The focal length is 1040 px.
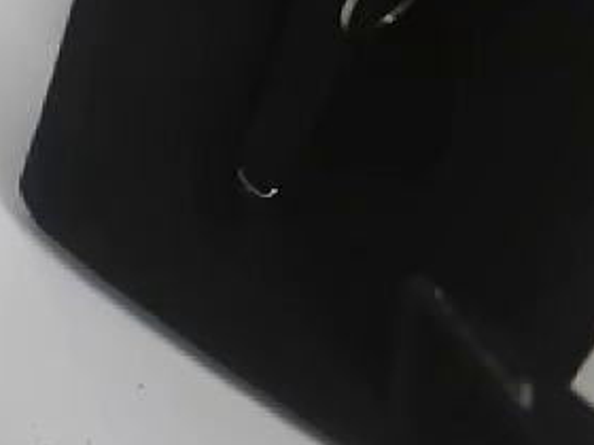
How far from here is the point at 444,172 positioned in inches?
8.37

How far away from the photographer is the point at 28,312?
288 mm

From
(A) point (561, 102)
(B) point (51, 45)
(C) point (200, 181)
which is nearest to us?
(A) point (561, 102)

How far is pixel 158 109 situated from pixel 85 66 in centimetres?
2.0

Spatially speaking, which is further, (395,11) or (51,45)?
(51,45)

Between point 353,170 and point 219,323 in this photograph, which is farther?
point 219,323

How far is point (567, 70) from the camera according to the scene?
188 millimetres

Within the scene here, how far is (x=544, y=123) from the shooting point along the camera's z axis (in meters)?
0.195

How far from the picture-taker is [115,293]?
297 millimetres

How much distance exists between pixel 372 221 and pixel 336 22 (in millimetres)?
48

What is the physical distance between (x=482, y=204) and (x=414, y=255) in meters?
0.023

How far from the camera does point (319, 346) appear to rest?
0.263 metres

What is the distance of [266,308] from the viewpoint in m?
0.265

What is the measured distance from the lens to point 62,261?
0.976 ft

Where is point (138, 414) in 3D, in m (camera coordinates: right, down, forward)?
(-0.042, 0.050, 0.281)

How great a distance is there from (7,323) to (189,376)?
5.2 cm

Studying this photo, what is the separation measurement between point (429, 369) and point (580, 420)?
0.020 metres

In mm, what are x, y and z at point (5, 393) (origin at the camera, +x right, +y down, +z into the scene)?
(-76, 45, 276)

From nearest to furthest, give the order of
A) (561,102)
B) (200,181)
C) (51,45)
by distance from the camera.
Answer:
1. (561,102)
2. (200,181)
3. (51,45)

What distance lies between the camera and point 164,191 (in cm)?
25.5

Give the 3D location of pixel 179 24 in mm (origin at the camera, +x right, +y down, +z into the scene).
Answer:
(-25, -42, 217)
